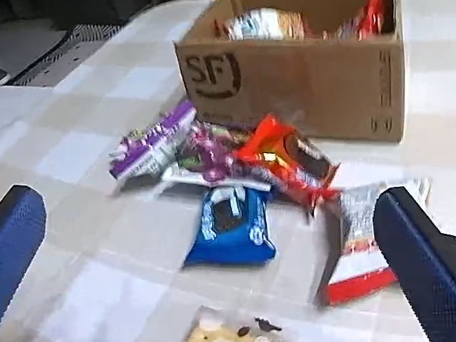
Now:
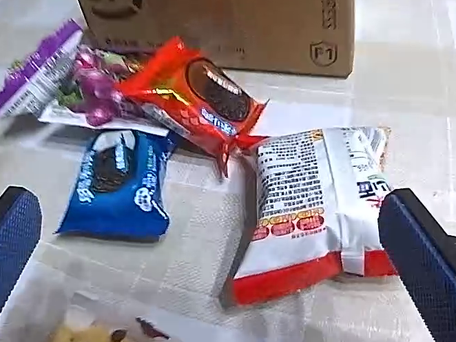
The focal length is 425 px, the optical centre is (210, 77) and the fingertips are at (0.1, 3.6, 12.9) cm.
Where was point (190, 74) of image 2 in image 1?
[287, 144]
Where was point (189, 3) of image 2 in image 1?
[277, 88]
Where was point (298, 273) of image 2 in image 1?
[374, 277]
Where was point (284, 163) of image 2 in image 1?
[359, 205]
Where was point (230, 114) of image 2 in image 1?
[315, 173]
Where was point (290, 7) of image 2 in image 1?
[356, 91]
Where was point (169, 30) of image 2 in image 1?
[261, 108]
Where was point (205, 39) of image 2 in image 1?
[289, 115]
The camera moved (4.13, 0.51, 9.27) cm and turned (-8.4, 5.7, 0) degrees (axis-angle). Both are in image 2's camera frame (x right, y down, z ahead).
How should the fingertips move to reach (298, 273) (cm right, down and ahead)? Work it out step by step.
In image 1: (374, 277)
Lens distortion: too large to triangulate
Depth by eye ≈ 17.4 cm
Right of the camera ≈ 4.0 cm
Down from the camera ≈ 8.8 cm
From the fingertips = (right, down, depth) - fingertips = (4.0, 8.8, 17.4) - (0.1, 3.6, 12.9) = (3.9, 5.2, 4.5) cm
Between the fingers? no
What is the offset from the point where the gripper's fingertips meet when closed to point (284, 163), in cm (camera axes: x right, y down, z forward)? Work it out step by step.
In image 1: (359, 205)
Lens distortion: too large to triangulate
Depth by eye ≈ 20.5 cm
Right of the camera ≈ 3.7 cm
Down from the camera ≈ 4.3 cm
From the fingertips = (right, down, depth) - fingertips = (3.7, 4.3, 20.5) - (0.1, 3.6, 12.9) = (3.6, 0.7, 7.6) cm
Between the fingers? no
